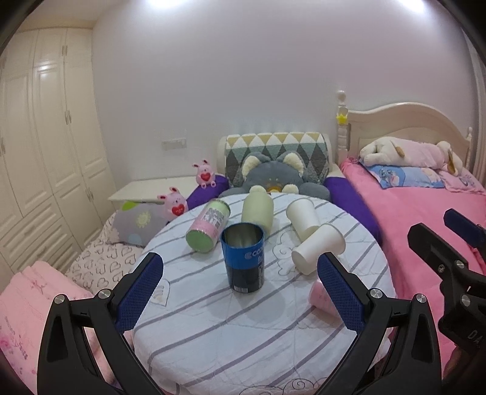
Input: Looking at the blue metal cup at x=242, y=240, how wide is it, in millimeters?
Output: The blue metal cup at x=242, y=240: about 57 mm.
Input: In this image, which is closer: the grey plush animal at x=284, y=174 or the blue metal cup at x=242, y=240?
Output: The blue metal cup is closer.
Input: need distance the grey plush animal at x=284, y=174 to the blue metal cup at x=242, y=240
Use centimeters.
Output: Best guess: 76 cm.
